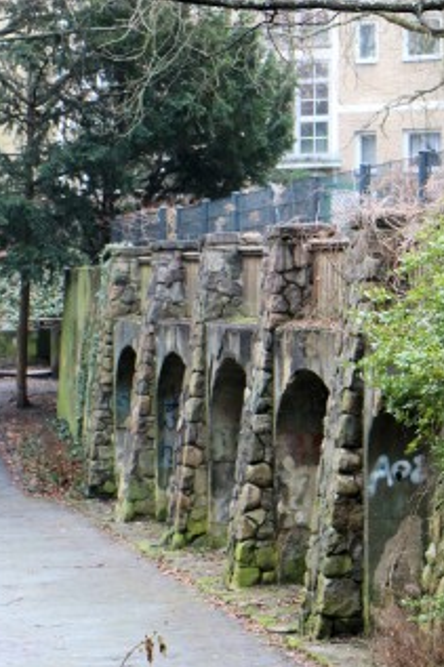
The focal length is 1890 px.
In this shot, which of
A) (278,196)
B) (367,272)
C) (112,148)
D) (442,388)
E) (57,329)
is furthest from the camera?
(57,329)

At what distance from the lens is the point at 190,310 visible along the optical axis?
29.0 meters

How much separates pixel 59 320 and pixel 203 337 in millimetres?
18337

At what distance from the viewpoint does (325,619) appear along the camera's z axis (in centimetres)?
1848

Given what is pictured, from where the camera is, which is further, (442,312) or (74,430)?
(74,430)

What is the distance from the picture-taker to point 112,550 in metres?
26.5

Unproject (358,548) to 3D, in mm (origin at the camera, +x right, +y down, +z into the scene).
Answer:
(1345, 2111, 18568)

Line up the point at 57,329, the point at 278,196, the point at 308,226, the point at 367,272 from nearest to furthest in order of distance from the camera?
the point at 367,272
the point at 308,226
the point at 278,196
the point at 57,329

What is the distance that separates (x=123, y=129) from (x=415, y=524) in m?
18.1

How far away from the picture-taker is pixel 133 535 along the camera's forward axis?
2812 cm

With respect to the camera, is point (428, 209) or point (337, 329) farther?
point (337, 329)

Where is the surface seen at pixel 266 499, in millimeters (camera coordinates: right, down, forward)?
(524, 1972, 22390)

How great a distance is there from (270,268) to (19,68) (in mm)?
16488

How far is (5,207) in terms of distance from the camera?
35.4 m

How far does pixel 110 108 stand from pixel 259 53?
322cm

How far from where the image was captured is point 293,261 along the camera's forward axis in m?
21.4

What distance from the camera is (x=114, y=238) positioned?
36040 millimetres

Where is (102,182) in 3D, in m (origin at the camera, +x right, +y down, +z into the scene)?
(-2.30, -2.91, 36.13)

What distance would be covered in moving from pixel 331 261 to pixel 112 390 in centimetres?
1291

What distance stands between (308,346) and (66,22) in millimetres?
13089

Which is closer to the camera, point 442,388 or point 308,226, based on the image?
point 442,388

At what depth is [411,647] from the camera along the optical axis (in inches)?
561

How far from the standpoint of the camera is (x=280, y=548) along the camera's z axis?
73.4 ft
